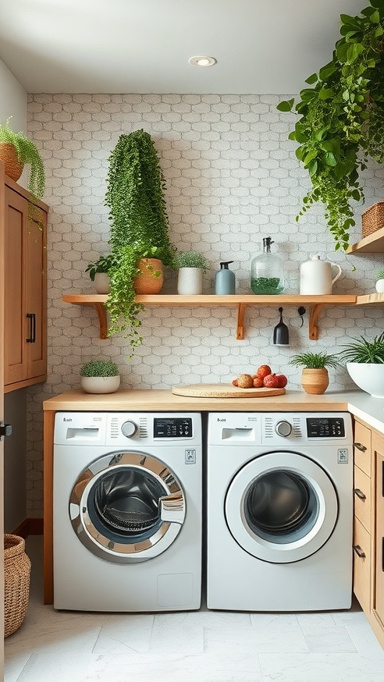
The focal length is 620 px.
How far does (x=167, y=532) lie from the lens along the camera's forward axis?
2.80 m

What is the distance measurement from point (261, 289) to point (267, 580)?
1507 mm

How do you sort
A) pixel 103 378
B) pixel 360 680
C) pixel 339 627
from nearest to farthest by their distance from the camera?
pixel 360 680
pixel 339 627
pixel 103 378

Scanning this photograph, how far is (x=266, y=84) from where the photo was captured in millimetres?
3462

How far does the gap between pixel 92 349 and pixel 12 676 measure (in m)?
1.81

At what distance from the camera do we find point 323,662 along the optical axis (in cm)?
236

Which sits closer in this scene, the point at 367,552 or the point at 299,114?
the point at 367,552

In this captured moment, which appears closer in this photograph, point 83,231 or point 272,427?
point 272,427

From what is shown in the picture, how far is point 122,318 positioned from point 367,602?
1.98 m

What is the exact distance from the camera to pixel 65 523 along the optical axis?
9.24ft

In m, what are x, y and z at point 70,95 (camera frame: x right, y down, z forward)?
(-0.70, -1.41, 3.60)

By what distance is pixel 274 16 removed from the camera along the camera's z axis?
273cm

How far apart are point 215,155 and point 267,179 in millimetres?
334

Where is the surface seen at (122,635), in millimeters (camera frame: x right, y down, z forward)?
(-301, 1267, 2608)

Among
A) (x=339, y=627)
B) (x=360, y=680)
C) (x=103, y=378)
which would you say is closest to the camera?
(x=360, y=680)

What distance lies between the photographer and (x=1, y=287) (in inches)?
81.1

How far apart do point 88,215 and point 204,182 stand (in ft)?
2.28

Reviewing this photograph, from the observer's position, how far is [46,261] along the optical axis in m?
3.57

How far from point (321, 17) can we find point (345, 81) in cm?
37

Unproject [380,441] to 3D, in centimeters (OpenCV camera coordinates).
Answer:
(73, 39, 236)

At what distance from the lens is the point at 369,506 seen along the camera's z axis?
250cm

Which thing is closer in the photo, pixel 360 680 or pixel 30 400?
pixel 360 680

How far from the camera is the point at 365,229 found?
321cm
